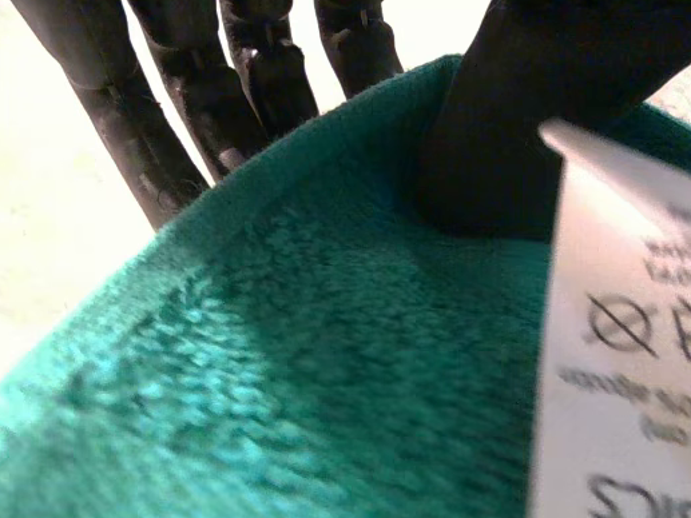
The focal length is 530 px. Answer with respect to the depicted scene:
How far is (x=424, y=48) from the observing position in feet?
2.782

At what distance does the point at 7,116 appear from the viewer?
86.8cm

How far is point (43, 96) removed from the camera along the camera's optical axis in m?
0.873

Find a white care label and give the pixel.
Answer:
(651, 365)

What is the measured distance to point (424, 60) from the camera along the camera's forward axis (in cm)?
83.8

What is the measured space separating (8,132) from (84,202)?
7.93 inches

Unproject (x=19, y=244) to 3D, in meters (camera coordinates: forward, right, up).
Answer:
(0.808, -0.514, 0.022)

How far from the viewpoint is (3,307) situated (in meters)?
0.781

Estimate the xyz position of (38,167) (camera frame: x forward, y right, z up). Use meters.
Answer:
(0.842, -0.506, 0.151)

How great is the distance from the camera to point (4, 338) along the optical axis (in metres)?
0.767

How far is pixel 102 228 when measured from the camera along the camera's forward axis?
31.66 inches

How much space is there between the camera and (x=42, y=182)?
2.737 feet
